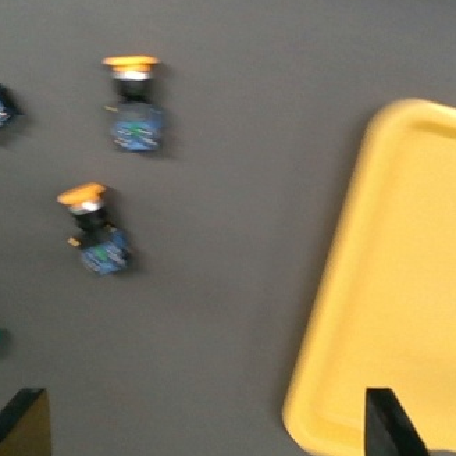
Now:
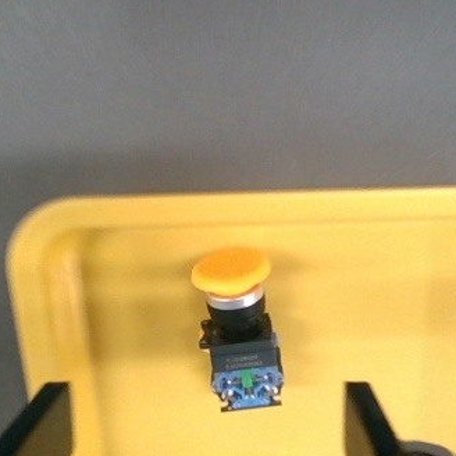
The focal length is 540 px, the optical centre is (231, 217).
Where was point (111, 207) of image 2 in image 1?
[446, 113]
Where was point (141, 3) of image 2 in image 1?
out of view
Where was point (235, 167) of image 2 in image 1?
out of view
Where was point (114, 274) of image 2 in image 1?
[412, 159]
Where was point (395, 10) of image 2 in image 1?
out of view
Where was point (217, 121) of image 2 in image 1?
out of view
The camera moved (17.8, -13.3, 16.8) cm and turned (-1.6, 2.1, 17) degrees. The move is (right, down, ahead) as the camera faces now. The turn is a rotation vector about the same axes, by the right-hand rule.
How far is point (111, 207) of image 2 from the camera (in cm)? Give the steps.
Same point in image 1: (446, 113)
Lens distortion: small
Corrected for the turn = (446, 113) rotated by (1.6, -2.1, -17) degrees = (384, 44)
Parallax in x = 384 − 111 = 273 px
Pixels from centre = 384 − 231 = 153 px
Depth = (focal length × move right − pixels from centre × move ahead) / parallax = (540 × 17.8 − 153 × 16.8) / 273 = (9612 − 2570.4) / 273 = 7041.6 / 273 = 25.8 cm
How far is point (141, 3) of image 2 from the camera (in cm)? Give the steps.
Same point in image 1: out of view, so can't triangulate
Estimated depth ≈ 25.8 cm
